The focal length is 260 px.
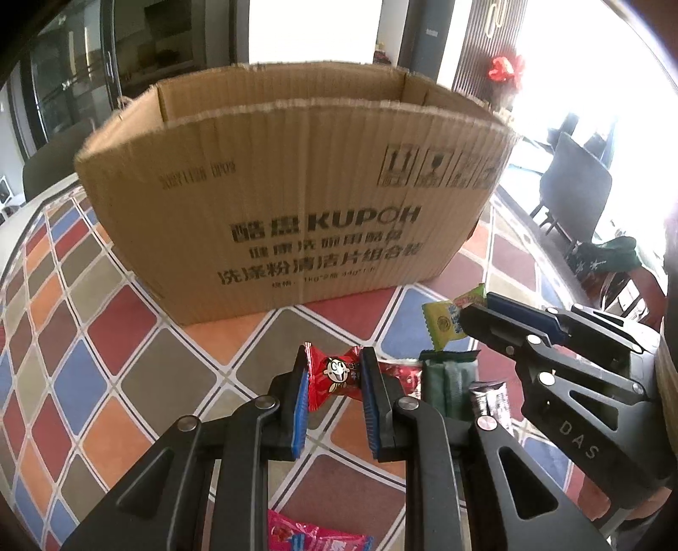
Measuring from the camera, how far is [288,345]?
0.18m

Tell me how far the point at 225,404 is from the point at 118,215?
0.13 metres

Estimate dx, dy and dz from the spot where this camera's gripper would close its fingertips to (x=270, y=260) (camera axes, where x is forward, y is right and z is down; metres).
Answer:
(0.012, -0.036, -0.050)

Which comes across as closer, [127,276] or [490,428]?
[490,428]

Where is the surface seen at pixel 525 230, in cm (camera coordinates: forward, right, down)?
(29.7, 27.3, -8.4)

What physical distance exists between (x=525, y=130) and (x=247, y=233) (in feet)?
11.09

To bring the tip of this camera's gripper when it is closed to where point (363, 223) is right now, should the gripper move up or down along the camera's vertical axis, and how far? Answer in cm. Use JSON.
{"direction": "up", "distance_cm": 7.0}

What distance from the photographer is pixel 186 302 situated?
0.15 m

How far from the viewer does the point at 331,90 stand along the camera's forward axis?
18.1 cm

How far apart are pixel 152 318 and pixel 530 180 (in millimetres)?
3192

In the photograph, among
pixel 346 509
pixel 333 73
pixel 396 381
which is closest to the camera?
pixel 396 381

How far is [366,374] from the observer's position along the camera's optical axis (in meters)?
0.10

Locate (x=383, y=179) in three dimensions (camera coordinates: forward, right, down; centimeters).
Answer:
(11.3, 2.2, -5.1)

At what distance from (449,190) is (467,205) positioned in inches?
0.94

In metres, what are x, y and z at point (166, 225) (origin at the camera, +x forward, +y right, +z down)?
(0.098, -0.077, -0.029)

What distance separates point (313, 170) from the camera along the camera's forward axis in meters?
0.10

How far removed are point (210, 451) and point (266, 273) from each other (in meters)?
0.11

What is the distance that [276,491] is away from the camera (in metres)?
0.12

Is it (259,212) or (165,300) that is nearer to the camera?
(259,212)

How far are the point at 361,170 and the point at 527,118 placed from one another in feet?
10.73

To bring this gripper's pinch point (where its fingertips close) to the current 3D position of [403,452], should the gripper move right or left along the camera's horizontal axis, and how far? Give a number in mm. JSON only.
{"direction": "right", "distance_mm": 21}

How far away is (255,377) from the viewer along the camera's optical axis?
0.17 meters

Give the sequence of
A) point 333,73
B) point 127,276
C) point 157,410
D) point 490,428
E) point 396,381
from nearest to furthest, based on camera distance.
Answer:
point 490,428 < point 396,381 < point 157,410 < point 333,73 < point 127,276

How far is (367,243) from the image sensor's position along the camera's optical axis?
0.503ft

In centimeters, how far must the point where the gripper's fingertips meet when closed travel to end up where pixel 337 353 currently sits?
5.2

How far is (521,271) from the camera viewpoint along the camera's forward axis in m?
0.25
